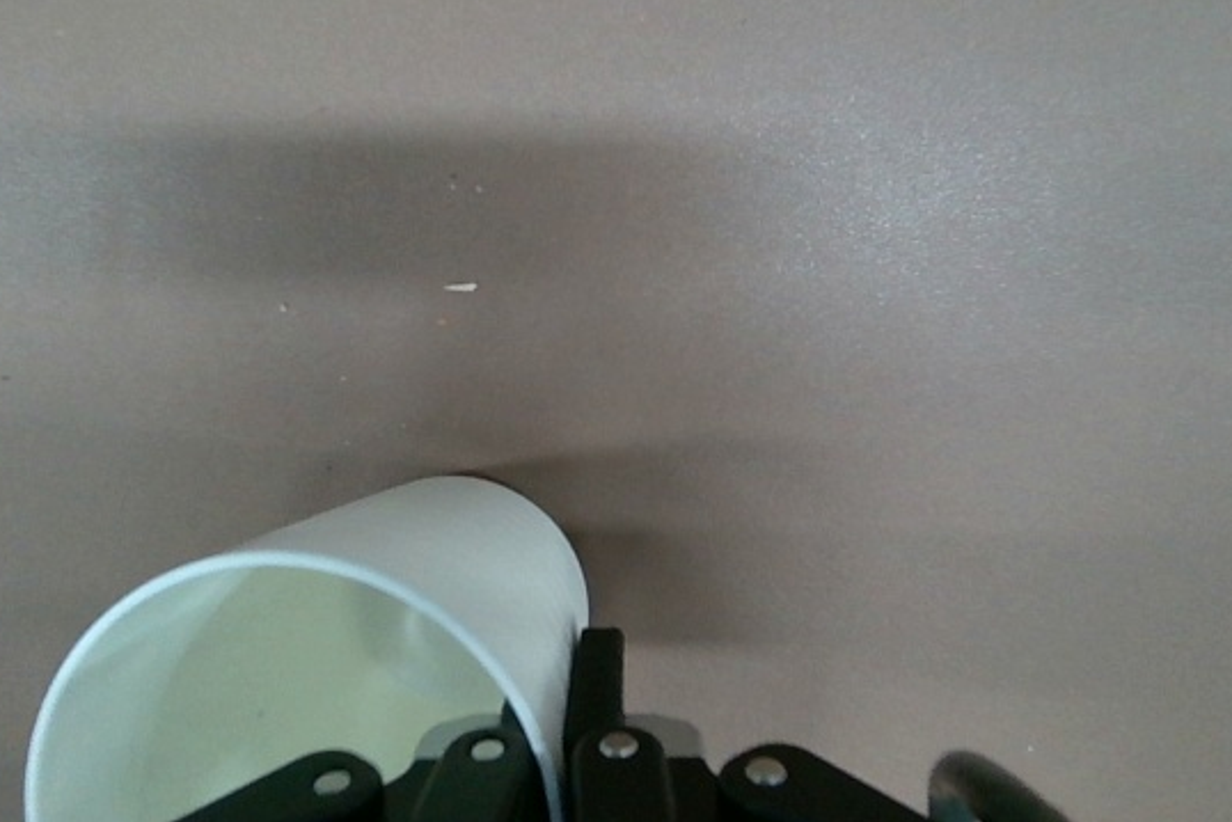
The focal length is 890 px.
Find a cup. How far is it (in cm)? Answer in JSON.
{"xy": [388, 617], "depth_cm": 19.7}
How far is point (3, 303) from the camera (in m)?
0.189
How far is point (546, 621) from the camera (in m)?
0.151
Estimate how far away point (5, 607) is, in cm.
20.0
